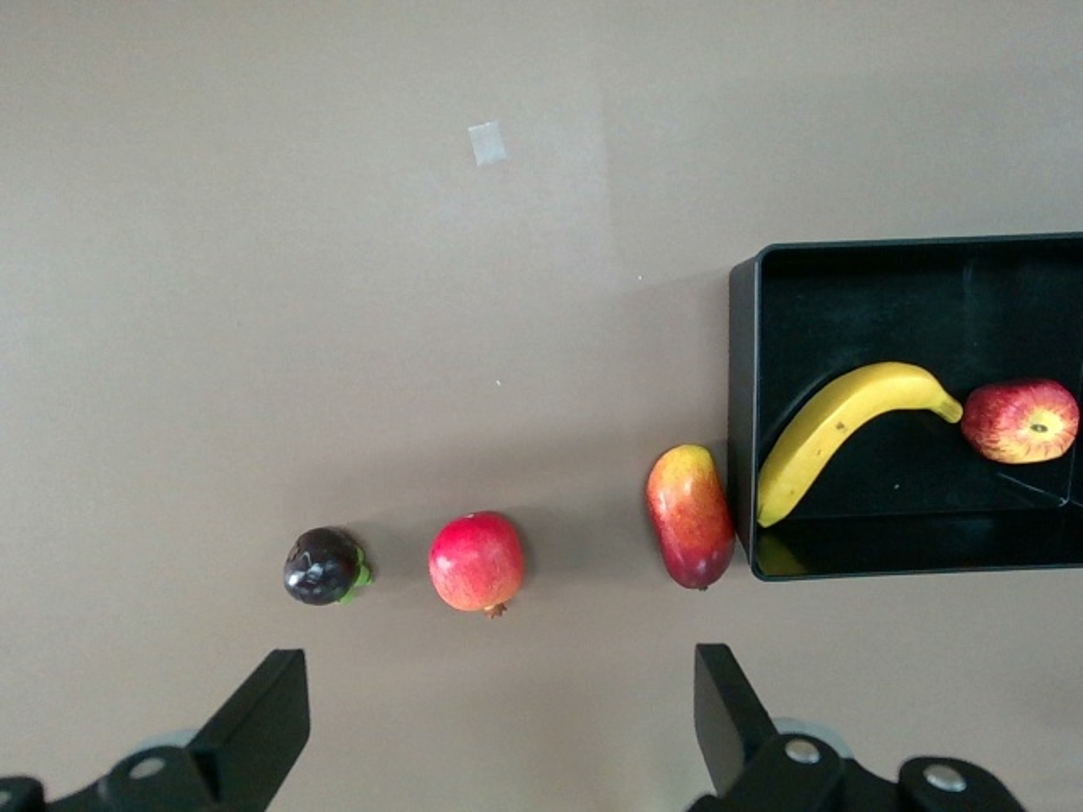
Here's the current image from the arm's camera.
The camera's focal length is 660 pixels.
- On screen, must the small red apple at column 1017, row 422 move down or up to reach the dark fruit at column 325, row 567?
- Down.
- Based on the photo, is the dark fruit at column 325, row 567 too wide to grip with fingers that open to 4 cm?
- Yes.
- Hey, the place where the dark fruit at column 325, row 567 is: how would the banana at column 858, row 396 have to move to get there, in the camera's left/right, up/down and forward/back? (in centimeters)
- 42.6 cm to the left / 13.8 cm down / 1.1 cm forward.
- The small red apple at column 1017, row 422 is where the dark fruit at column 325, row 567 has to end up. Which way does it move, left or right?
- Right.
